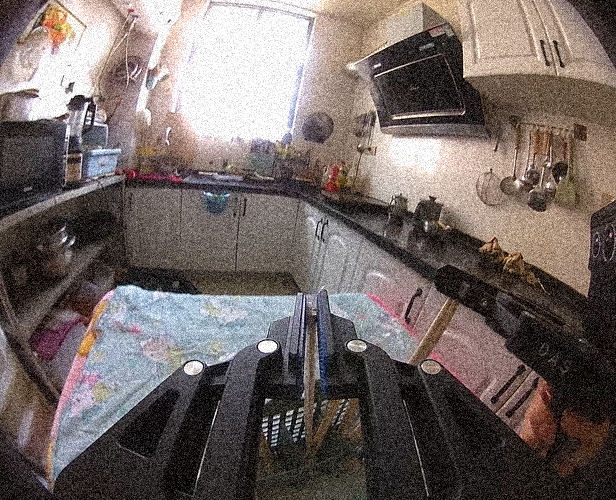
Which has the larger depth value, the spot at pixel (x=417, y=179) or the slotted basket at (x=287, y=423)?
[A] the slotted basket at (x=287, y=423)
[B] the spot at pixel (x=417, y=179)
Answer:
[B] the spot at pixel (x=417, y=179)
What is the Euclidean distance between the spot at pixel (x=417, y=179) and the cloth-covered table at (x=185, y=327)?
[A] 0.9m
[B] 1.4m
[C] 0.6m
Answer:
[B] 1.4m
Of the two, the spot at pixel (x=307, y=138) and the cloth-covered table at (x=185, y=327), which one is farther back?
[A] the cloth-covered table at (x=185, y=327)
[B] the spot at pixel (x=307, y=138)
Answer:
[B] the spot at pixel (x=307, y=138)
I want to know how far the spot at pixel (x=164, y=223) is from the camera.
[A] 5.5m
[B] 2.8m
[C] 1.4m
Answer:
[C] 1.4m
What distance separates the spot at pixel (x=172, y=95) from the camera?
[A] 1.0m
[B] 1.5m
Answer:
[B] 1.5m
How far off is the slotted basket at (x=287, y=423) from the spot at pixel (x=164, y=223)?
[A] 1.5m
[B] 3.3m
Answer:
[A] 1.5m
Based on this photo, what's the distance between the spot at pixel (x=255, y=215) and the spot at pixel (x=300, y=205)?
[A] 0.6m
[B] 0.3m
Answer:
[B] 0.3m
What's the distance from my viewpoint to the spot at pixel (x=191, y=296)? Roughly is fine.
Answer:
0.5m
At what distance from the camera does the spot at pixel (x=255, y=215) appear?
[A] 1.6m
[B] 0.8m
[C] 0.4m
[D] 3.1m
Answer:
[A] 1.6m
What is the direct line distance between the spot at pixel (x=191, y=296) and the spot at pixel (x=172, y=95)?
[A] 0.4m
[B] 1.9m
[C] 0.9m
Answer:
[B] 1.9m
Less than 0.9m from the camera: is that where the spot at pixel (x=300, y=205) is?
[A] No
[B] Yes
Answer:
[A] No
